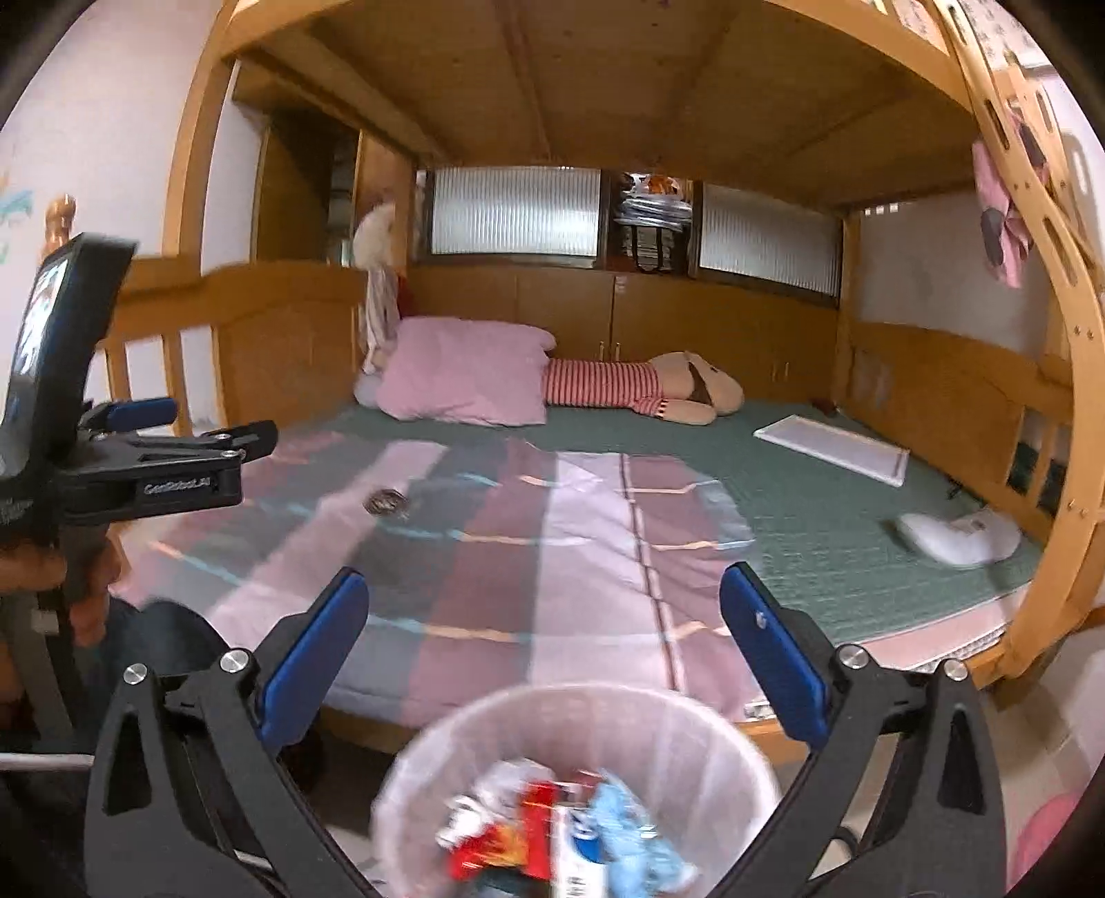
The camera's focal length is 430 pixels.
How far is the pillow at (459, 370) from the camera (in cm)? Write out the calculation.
Actual size ≈ 47.4 cm
Opposite edges: (386, 366), (542, 375)
Apparent size = √((542 − 386)² + (375 − 366)²) = 156 px
Depth = focal length × actual size ÷ apparent size = 430 × 47.4 ÷ 156 = 130.7 cm
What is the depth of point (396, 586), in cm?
50.3
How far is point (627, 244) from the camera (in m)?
1.681
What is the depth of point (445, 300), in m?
1.651
